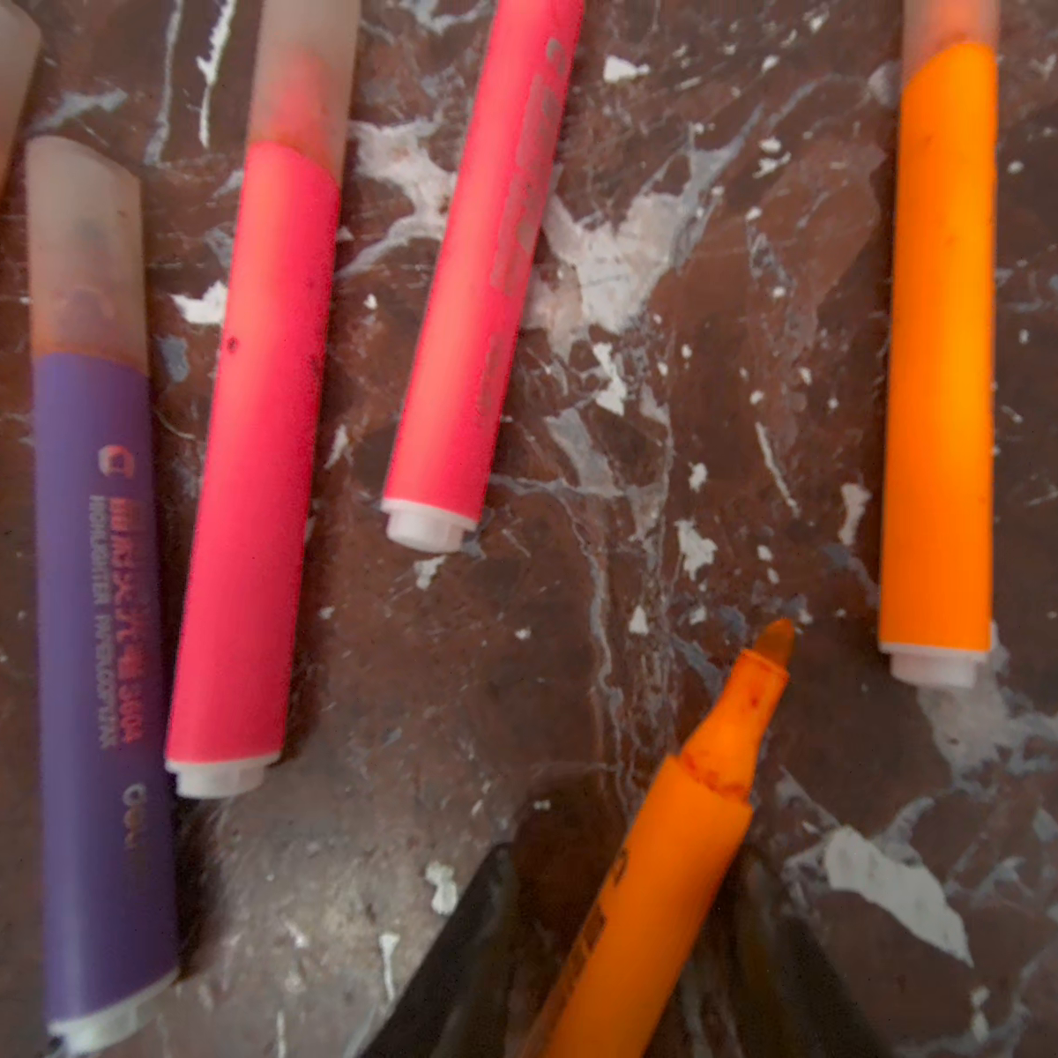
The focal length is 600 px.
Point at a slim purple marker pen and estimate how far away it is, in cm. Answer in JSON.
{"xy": [107, 821], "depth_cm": 8.9}
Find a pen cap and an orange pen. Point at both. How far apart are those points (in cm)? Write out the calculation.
Pen cap: pixel (84, 192), depth ≈ 10.2 cm
Orange pen: pixel (607, 1001), depth ≈ 8.3 cm
Gap across the image ≈ 14.6 cm
Depth gap = 10.2 - 8.3 = 1.9 cm
Distance = sqrt(gap across the image^2 + depth gap^2) = sqrt(14.6^2 + 1.9^2) = 14.7 cm
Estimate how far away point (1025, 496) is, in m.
0.104
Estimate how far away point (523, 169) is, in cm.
9.9
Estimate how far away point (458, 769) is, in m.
0.100
